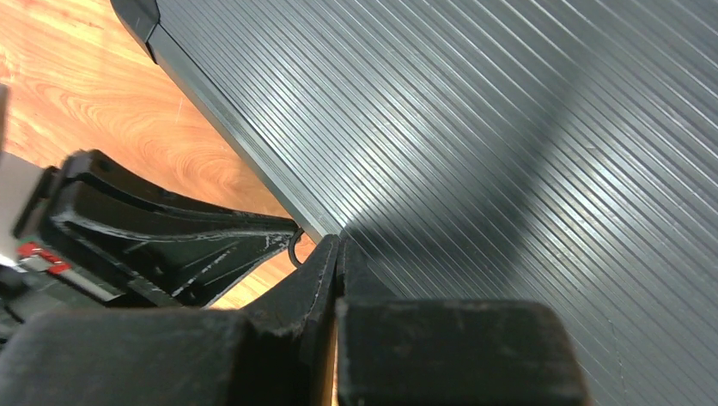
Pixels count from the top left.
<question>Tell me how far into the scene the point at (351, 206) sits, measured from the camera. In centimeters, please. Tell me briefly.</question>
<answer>Close to 14.2 cm.</answer>
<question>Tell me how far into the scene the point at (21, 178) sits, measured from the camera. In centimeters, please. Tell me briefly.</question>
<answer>Close to 16.6 cm.</answer>
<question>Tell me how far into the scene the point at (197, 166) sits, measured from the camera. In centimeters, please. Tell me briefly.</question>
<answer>Close to 31.2 cm.</answer>
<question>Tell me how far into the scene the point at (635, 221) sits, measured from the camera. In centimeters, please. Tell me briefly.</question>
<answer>Close to 10.7 cm.</answer>
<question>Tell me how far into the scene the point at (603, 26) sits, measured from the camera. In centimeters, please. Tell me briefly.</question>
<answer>Close to 10.3 cm.</answer>
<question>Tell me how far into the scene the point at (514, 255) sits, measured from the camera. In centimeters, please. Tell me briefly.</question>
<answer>Close to 12.2 cm.</answer>
